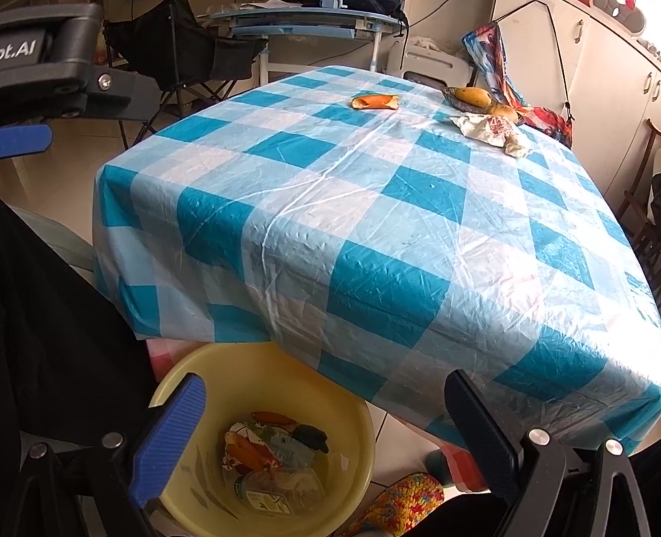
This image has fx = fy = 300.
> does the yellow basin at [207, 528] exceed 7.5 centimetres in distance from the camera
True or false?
True.
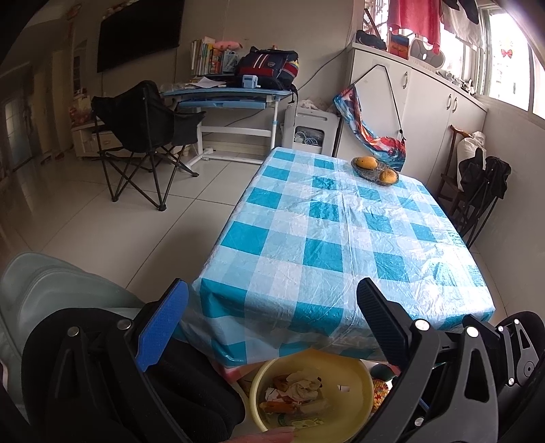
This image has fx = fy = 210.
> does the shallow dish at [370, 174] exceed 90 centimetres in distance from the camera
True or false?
False.
